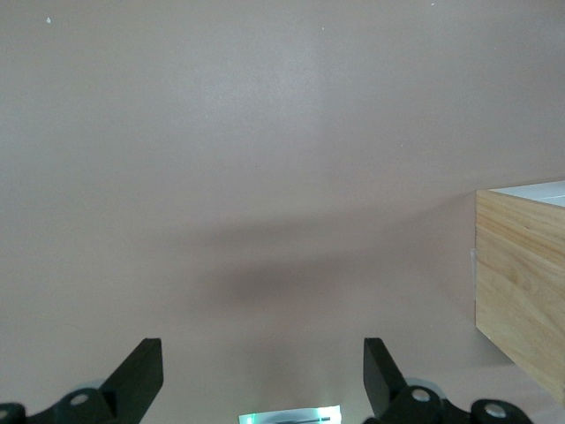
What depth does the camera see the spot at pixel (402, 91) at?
About 52.9 cm.

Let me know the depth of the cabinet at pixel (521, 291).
About 49.1 cm.

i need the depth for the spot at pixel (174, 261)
About 58.0 cm.

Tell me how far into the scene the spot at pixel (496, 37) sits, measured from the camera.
About 51.5 cm.

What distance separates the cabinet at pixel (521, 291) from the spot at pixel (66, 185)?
About 71.3 cm.

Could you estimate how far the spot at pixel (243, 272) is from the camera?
About 58.7 cm.

